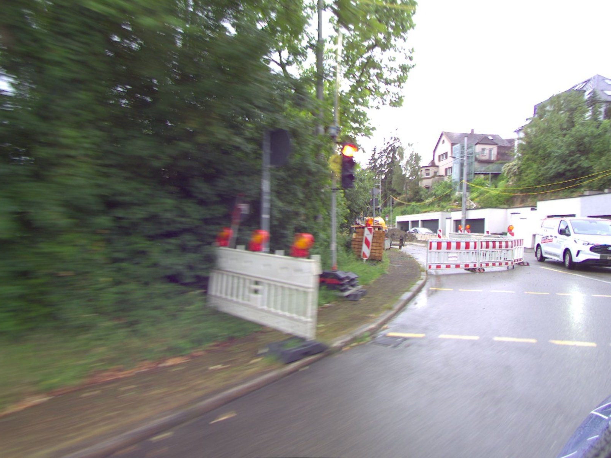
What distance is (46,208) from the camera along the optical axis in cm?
397

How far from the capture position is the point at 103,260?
466 cm

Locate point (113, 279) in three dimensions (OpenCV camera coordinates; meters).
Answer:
(-2.36, 0.60, 4.63)

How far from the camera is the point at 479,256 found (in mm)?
12954

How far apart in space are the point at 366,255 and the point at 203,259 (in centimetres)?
772

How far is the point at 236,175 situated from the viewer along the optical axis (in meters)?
6.06

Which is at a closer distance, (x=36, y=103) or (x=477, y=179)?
(x=36, y=103)

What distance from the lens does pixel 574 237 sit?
46.9 feet

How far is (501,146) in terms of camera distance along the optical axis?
2563 inches

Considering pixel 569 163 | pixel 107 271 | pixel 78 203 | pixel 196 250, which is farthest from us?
pixel 569 163

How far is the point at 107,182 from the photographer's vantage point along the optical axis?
4624 millimetres

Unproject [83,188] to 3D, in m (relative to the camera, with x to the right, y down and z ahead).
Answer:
(-2.45, -0.43, 4.14)

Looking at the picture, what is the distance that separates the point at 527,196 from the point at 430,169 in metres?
29.8

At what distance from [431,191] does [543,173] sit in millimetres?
25152

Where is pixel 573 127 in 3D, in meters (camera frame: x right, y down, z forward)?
(28.51, -10.41, 40.81)

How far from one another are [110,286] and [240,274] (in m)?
1.68

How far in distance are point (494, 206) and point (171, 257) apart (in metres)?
35.1

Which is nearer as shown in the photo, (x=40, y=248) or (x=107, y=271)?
(x=40, y=248)

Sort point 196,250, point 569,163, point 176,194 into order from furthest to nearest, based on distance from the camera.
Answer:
point 569,163 > point 196,250 > point 176,194

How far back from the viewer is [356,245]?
42.8ft

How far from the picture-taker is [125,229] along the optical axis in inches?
195

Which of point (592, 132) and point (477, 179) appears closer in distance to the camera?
point (592, 132)

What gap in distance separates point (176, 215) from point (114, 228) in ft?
2.66
